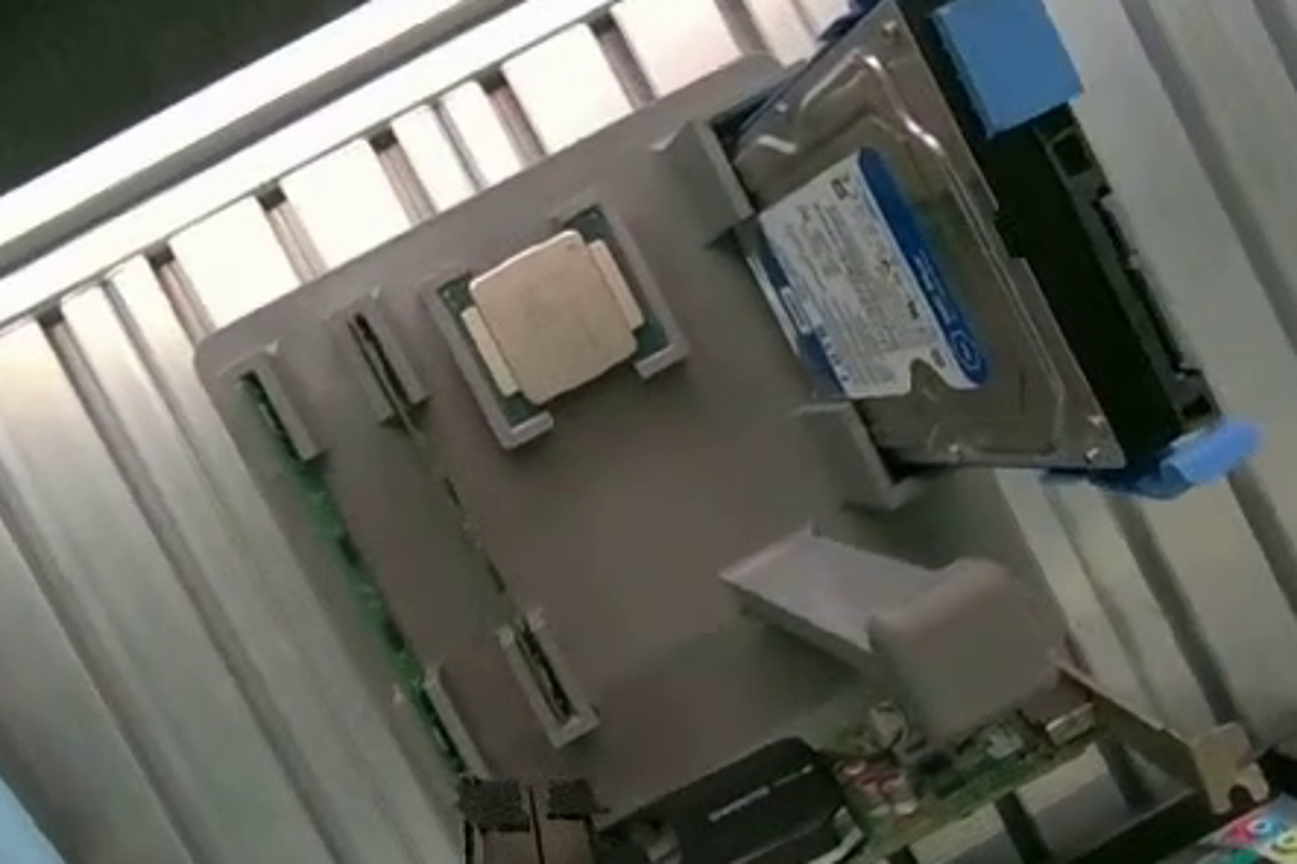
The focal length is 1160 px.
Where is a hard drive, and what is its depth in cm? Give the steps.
Pixel: (909, 285)
Endpoints: (848, 16), (1039, 467)
Size in pixels = sqrt((1039 - 848)^2 + (467 - 16)^2) = 490 px
Real size: about 10.4 cm
Distance = focal length * real size / size in pixels = 1160 * 10.4 / 490 = 24.6 cm
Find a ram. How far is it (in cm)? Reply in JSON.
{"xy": [329, 537], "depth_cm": 34.4}
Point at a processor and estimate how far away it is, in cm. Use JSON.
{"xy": [551, 314], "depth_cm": 34.9}
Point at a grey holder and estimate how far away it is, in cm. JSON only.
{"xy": [692, 537], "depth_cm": 36.6}
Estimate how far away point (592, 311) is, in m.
0.349
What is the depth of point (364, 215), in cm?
36.7
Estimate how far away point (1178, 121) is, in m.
0.377
